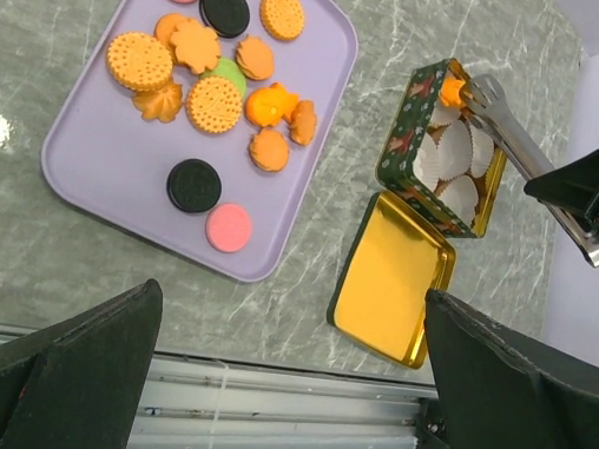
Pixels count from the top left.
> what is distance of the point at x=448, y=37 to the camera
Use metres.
Roughly 0.640 metres.
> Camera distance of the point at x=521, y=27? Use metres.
Somewhere near 0.766 metres.
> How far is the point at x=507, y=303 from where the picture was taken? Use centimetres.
About 73.9 centimetres.
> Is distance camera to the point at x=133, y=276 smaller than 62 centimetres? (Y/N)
Y
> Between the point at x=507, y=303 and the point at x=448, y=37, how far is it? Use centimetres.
Just about 42.3 centimetres.
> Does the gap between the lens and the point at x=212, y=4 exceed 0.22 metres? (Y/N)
Y
